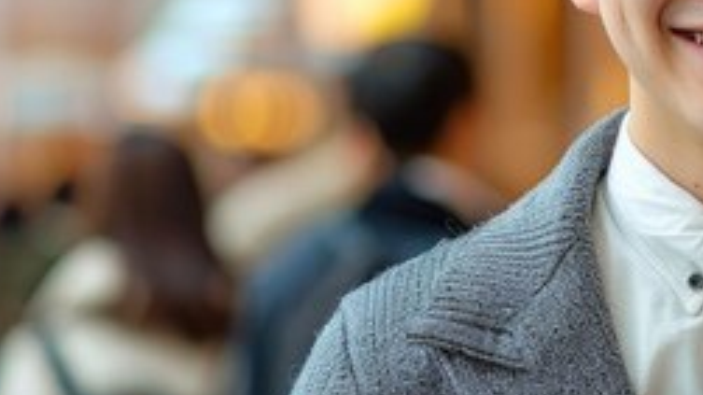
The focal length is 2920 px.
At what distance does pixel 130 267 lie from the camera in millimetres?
5562

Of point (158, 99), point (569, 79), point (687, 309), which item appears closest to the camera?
point (687, 309)

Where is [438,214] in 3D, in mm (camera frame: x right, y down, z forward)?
(147, 29, 4967)

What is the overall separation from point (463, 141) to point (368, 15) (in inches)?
367

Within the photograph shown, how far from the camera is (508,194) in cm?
1261

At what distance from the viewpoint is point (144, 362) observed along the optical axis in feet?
18.0

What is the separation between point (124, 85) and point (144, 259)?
3071 cm

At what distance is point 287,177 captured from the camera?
9035mm

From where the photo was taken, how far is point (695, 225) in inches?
73.4

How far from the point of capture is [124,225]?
567 cm

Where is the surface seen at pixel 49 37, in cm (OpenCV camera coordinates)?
(-411, -218, 4004)

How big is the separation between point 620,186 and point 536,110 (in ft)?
58.0

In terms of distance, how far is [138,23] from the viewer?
38738 millimetres

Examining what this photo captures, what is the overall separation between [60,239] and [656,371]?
570 inches

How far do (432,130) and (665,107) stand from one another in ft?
10.8

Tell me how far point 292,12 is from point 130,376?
26098 mm

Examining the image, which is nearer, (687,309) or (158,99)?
(687,309)

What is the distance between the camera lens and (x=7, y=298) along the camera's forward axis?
17.7m

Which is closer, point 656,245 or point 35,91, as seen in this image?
point 656,245

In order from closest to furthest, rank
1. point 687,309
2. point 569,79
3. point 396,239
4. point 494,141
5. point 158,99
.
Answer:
point 687,309 → point 396,239 → point 569,79 → point 494,141 → point 158,99

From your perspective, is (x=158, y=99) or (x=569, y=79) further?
(x=158, y=99)

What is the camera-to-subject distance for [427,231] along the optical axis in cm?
495

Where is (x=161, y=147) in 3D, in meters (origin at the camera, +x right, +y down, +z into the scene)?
(-0.37, -0.10, 5.79)
